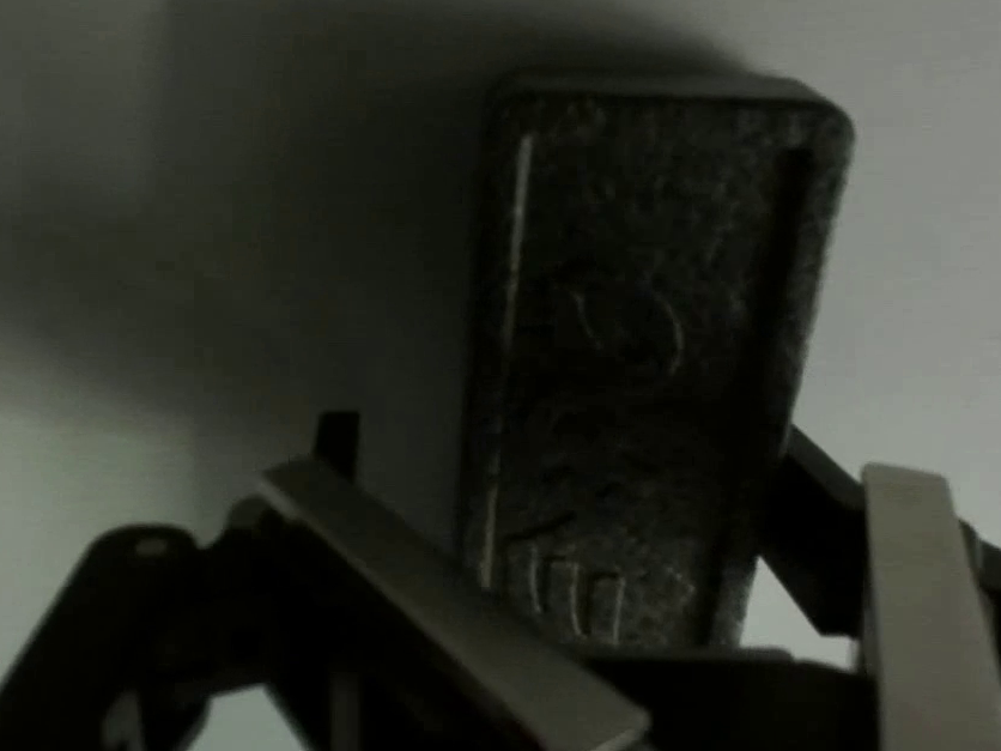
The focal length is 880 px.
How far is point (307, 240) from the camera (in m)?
0.160
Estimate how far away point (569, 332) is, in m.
0.131
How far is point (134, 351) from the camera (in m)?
0.173
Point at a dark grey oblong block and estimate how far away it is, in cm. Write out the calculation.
Pixel: (665, 180)
Edges: (472, 347), (800, 372)
Size in pixels = sqrt((800 - 472)^2 + (372 - 347)^2) = 329 px
Actual size ≈ 4.8 cm
Depth = focal length * actual size / size in pixels = 880 * 4.8 / 329 = 12.8 cm
